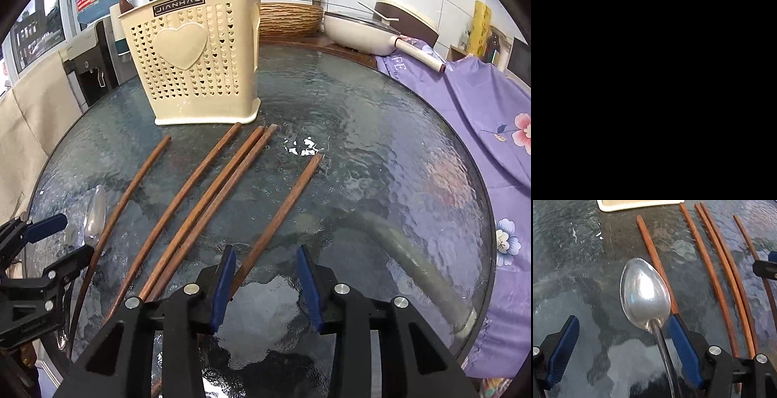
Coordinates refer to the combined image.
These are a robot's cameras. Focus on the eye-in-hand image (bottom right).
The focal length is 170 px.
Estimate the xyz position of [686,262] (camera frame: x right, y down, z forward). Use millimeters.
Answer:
(33, -37, 172)

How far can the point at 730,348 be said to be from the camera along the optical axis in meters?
0.130

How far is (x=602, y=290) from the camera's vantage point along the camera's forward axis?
0.143 meters

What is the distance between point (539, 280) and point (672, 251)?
0.141 m

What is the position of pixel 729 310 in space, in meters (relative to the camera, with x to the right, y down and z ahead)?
(0.069, 0.012, 0.148)

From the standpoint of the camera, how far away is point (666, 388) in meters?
0.109

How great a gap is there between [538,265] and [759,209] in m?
0.415

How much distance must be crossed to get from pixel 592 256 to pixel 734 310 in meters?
0.148

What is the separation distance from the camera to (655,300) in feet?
0.397

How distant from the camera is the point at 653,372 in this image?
0.375 ft

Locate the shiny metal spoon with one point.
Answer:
(645, 291)

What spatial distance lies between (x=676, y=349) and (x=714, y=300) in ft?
0.234

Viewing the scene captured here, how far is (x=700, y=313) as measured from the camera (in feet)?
0.471

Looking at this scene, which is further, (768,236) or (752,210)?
(752,210)

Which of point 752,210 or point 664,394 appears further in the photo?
point 752,210

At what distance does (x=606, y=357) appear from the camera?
11.5 centimetres

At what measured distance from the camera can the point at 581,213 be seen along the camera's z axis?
7.92 inches
